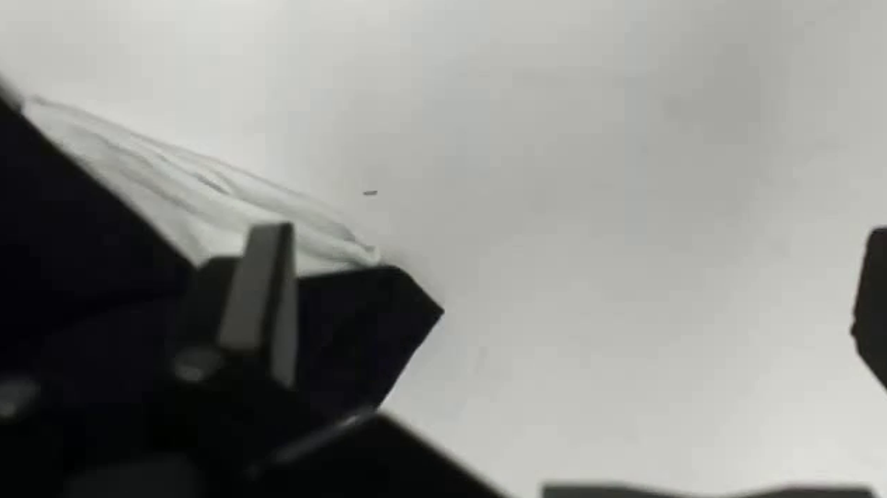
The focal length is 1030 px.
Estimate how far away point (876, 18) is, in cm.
34.1
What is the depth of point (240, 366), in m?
0.116
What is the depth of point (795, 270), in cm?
36.6
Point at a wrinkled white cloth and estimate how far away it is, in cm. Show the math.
Location: (199, 198)
Endpoints: (174, 247), (211, 159)
Size in the image = sqrt((211 - 174)^2 + (247 - 159)^2) = 95 px
Actual size: about 3.5 cm
Distance from the camera = focal length * actual size / size in the image = 1030 * 3.5 / 95 = 37.9 cm
